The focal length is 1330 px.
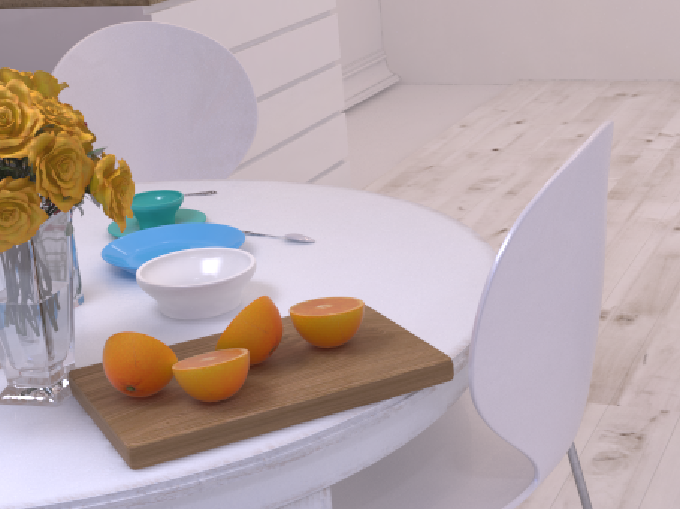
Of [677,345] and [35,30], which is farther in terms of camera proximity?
[35,30]

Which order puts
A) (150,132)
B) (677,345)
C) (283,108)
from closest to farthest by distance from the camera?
(150,132) → (677,345) → (283,108)

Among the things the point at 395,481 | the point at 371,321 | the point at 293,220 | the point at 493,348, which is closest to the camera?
the point at 493,348

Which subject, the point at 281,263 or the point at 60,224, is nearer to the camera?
the point at 60,224

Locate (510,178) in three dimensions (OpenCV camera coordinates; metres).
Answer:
(0.57, -0.25, 4.43)

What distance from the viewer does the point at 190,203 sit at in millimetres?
2090

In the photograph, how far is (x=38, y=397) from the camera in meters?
1.39

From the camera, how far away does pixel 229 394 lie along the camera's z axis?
128 centimetres

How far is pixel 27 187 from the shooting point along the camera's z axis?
1270mm

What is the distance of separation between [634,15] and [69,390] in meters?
4.70

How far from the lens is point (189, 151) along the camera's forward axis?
2.65 m

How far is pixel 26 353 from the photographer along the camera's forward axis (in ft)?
4.52

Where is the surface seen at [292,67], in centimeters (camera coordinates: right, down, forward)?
(-14, -54, 384)

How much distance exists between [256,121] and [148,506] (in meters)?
1.51

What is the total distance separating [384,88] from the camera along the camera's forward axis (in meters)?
6.16

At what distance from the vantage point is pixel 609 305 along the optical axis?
325 cm

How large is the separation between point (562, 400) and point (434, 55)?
4.76 metres

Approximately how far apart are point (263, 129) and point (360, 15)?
240 centimetres

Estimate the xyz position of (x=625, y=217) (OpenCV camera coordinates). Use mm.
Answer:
(847, -111, 3920)

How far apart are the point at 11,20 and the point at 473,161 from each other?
6.17 feet

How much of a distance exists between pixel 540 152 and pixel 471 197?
581 mm

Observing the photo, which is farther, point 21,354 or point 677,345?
point 677,345

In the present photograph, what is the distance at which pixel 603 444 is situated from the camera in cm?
255
